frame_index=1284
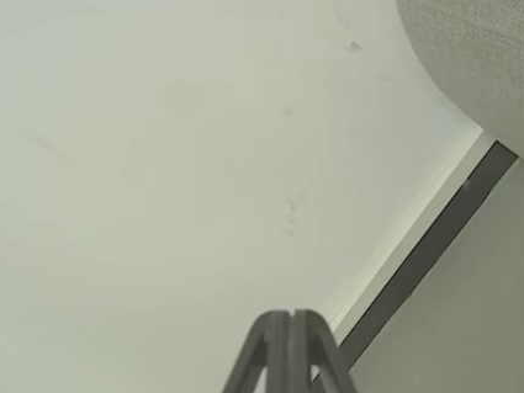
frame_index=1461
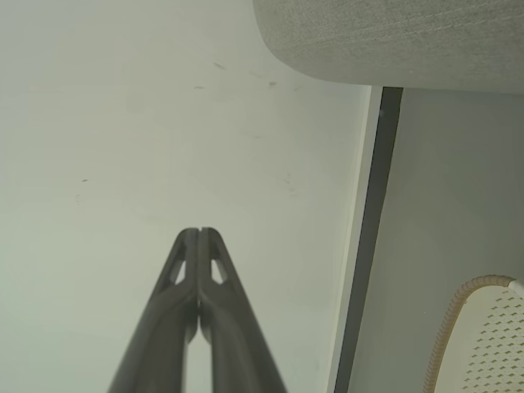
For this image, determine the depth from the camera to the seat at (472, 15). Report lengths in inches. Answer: roughly 7.0 inches
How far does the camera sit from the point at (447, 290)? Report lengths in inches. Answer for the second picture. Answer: roughly 25.1 inches
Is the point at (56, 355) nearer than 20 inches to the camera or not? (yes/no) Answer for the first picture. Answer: no
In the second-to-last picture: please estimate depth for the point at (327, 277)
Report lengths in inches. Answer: roughly 29.9 inches
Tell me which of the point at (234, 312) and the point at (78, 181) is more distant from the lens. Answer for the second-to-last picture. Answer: the point at (234, 312)
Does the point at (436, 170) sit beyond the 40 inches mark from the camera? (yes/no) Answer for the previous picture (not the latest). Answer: no
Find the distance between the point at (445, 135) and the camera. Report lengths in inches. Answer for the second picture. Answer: roughly 24.7 inches
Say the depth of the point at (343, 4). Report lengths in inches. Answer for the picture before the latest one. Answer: roughly 24.4 inches
